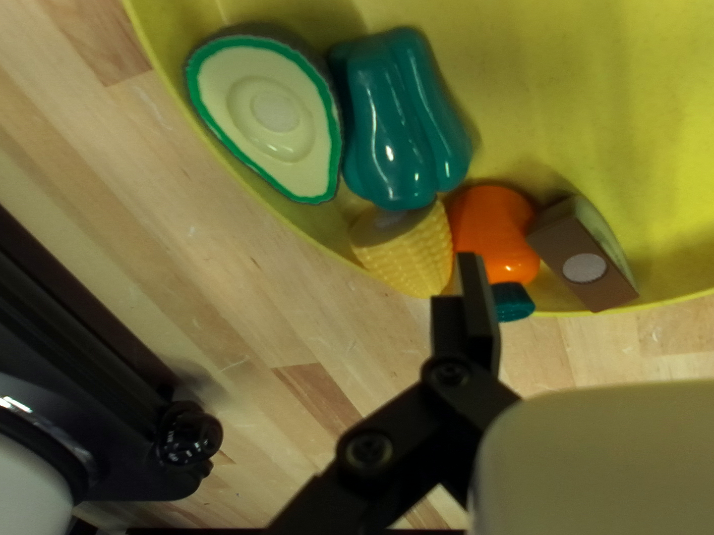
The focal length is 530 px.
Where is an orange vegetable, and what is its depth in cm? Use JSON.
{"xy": [495, 230], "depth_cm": 19.1}
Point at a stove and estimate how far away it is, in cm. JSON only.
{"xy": [138, 437], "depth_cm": 29.2}
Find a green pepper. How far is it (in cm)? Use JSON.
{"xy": [400, 123], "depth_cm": 17.0}
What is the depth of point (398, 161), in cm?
17.6
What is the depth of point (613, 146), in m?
0.19
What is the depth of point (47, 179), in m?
0.24
